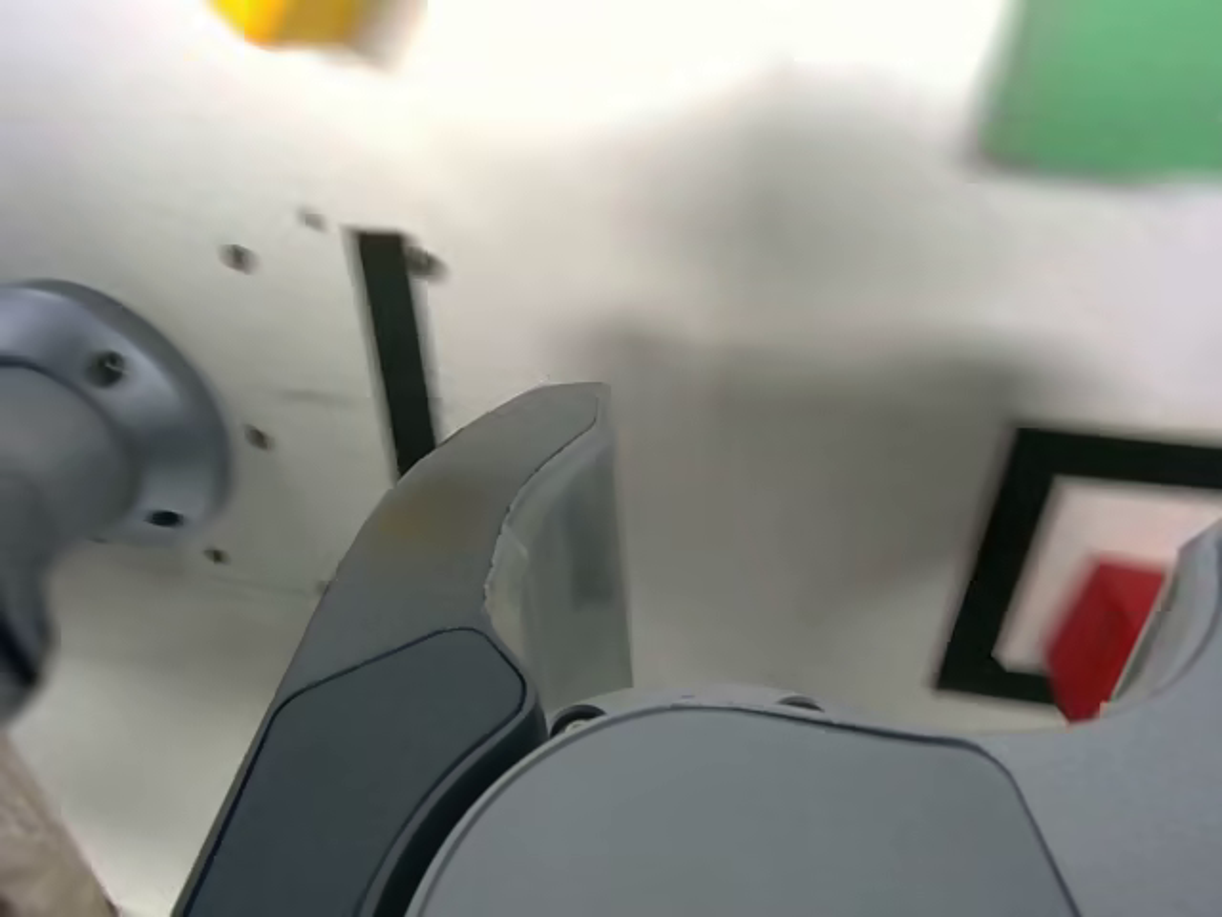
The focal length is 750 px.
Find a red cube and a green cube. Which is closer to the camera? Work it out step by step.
Red cube: at (1108, 635), depth ≈ 20.4 cm
Green cube: at (1127, 86), depth ≈ 16.0 cm
Compare the depths: 16.0 < 20.4
Closer: green cube
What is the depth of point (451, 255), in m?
0.215
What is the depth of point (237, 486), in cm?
28.3
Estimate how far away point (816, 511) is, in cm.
23.1
